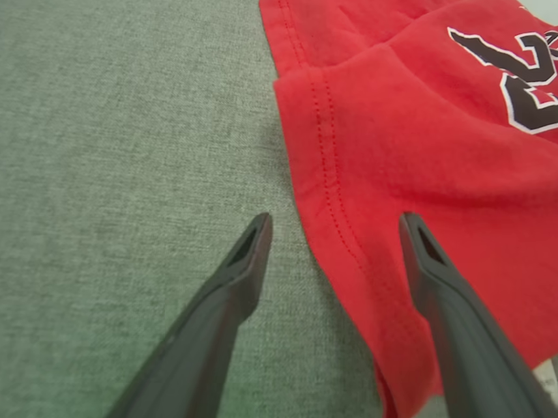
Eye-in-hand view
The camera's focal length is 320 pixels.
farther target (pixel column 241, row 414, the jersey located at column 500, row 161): the jersey located at column 500, row 161
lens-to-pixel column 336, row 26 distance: 6.2 inches
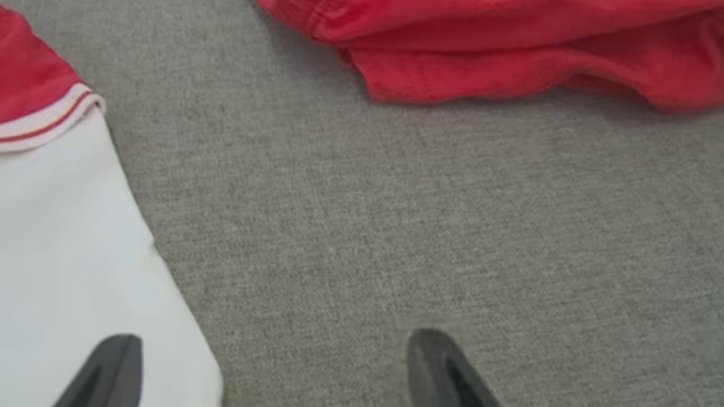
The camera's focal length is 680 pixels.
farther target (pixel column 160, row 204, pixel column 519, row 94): pixel column 519, row 94
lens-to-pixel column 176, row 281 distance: 6.4 inches
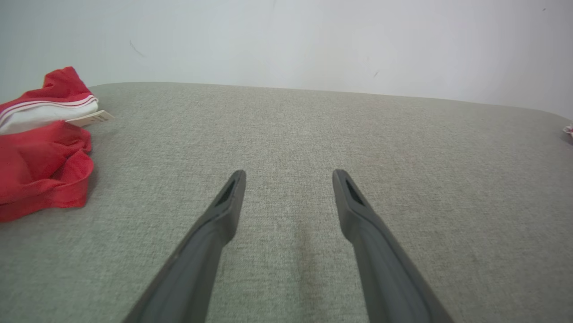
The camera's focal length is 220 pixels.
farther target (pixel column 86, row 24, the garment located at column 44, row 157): pixel column 86, row 24
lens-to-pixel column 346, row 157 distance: 8.4 inches
